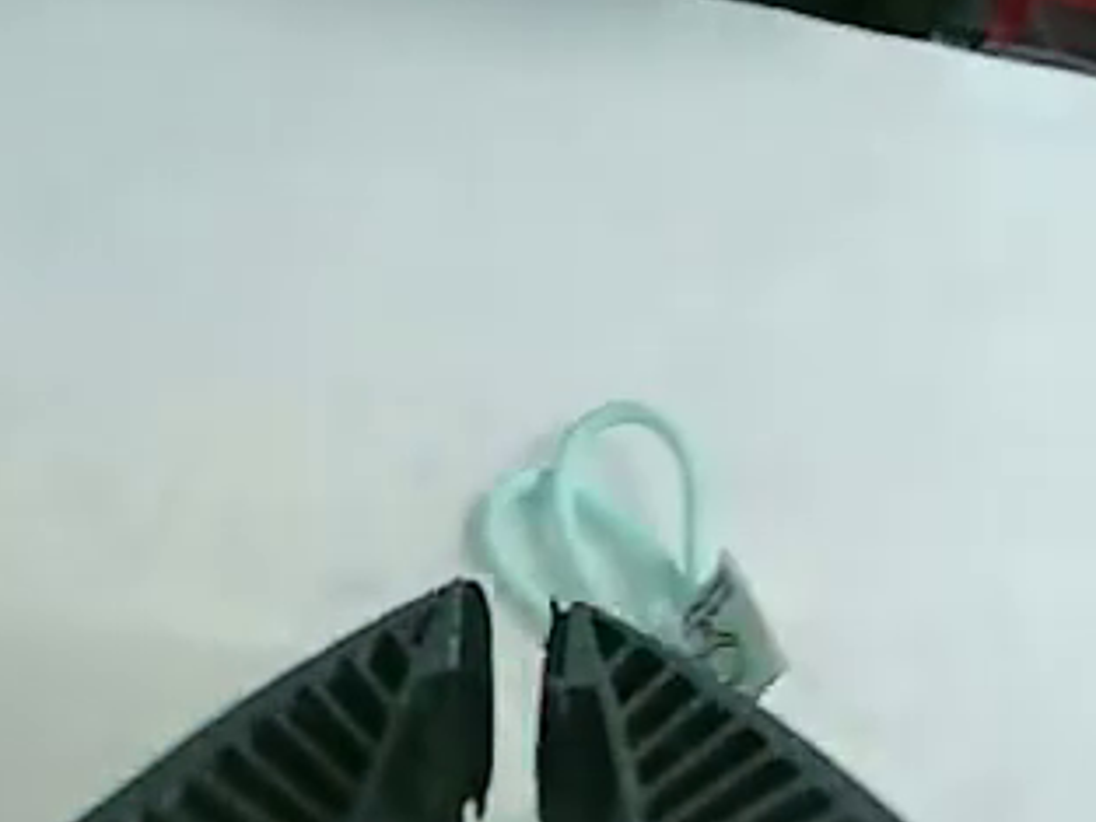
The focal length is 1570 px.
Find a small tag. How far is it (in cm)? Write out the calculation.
Pixel: (726, 631)
Opposite edges: (701, 595), (780, 674)
Apparent span = sqrt((780 - 701)^2 + (674 - 595)^2) = 112 px
Physical span: about 2.3 cm
Distance from the camera = focal length * physical span / apparent span = 1570 * 2.3 / 112 = 32.2 cm
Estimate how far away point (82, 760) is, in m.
0.283
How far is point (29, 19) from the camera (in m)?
0.432
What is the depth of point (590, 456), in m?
0.358
